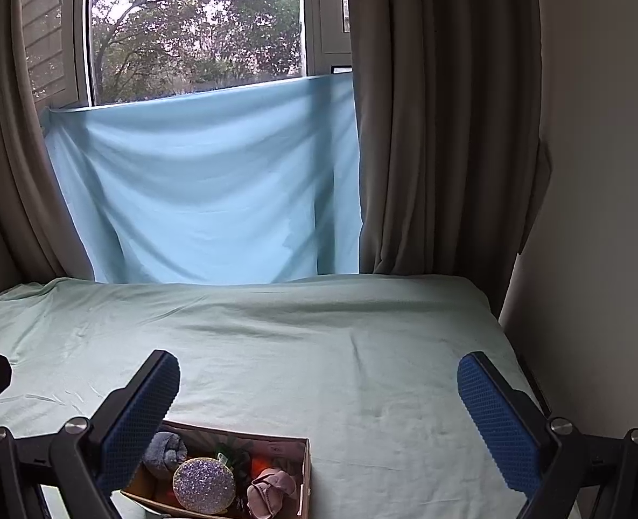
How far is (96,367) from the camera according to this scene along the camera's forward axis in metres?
0.728

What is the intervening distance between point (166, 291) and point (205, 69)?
75.7 cm

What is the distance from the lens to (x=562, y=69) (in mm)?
592

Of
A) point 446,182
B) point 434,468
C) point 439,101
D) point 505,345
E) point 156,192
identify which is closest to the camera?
point 434,468

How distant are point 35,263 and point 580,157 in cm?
193.1

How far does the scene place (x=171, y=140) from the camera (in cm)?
101.4

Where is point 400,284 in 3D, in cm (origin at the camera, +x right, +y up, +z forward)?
(23.5, -7.3, 94.0)

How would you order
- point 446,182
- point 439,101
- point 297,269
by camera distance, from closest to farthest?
point 439,101 < point 446,182 < point 297,269

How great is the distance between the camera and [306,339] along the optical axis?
0.836m

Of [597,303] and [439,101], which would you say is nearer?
[597,303]

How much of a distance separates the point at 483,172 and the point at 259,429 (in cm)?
92.8

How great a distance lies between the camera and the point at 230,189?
1.103 meters

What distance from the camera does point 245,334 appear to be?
849 mm

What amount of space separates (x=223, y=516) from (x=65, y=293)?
1.030 meters

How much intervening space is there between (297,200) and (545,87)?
902 millimetres

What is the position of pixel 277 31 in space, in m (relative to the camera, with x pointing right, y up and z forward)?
(-0.134, 0.744, 0.890)

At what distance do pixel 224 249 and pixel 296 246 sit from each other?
0.903 feet

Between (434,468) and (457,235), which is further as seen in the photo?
(457,235)

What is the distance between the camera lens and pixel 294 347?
81.2 centimetres

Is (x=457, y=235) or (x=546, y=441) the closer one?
(x=546, y=441)

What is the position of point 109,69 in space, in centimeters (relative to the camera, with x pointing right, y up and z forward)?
(-77.6, 71.1, 89.8)

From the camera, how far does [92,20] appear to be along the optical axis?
783 millimetres

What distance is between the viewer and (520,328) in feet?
3.098
